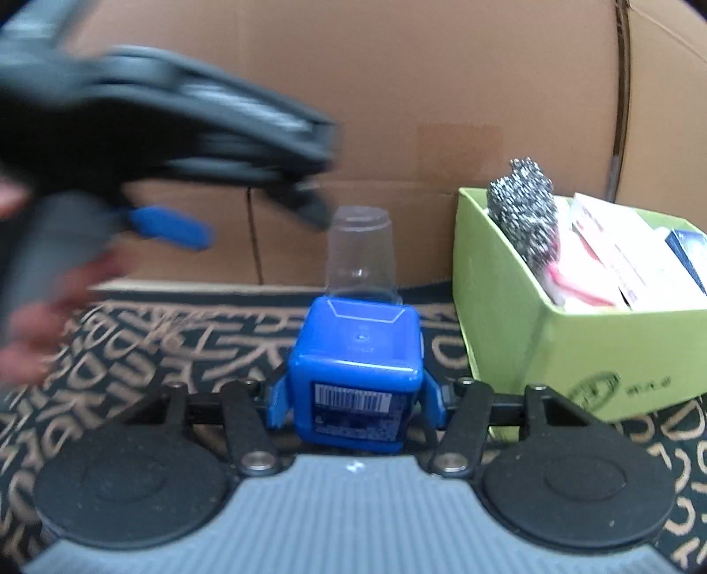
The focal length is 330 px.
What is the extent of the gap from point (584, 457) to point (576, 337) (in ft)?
0.156

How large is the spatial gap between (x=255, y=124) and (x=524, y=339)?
0.369 ft

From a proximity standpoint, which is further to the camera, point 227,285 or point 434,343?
point 227,285

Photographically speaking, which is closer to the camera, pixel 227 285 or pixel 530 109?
pixel 530 109

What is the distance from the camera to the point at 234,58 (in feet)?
0.616

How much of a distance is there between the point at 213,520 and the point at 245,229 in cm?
24.3

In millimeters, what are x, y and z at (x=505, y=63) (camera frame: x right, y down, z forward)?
(108, -161, 177)

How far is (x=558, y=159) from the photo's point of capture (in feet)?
0.683

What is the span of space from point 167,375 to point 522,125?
0.973ft

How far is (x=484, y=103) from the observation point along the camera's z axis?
0.641 feet

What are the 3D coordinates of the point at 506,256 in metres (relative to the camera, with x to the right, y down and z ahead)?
(0.061, -0.012, 0.122)

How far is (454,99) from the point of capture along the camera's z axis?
7.73 inches

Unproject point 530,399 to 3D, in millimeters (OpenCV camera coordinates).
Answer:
(49, 31, 79)

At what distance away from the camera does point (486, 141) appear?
8.24 inches

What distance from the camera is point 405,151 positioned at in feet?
0.717

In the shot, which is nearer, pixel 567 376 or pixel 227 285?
pixel 567 376

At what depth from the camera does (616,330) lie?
81mm

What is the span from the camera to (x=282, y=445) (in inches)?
4.98

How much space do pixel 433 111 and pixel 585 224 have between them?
12.7cm

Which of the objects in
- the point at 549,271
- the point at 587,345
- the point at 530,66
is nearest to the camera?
the point at 587,345

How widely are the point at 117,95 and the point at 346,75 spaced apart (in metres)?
0.173

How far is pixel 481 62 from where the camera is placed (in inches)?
7.08

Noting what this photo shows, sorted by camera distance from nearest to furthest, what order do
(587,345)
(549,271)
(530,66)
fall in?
(587,345)
(549,271)
(530,66)
